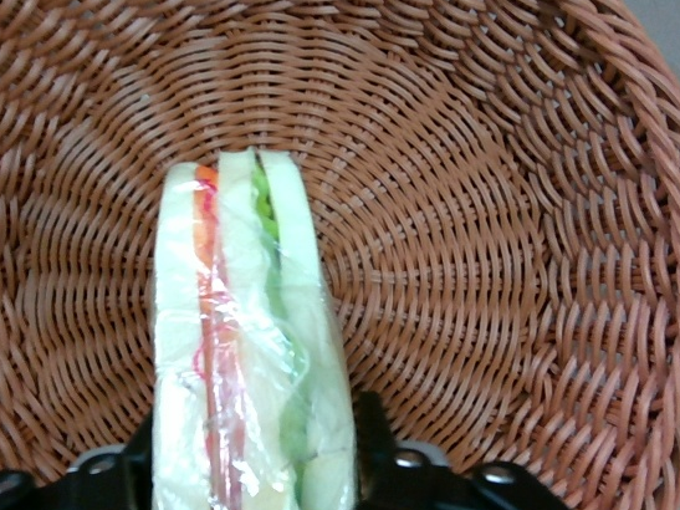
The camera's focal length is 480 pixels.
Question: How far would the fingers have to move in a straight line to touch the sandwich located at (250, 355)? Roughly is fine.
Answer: roughly 5 cm

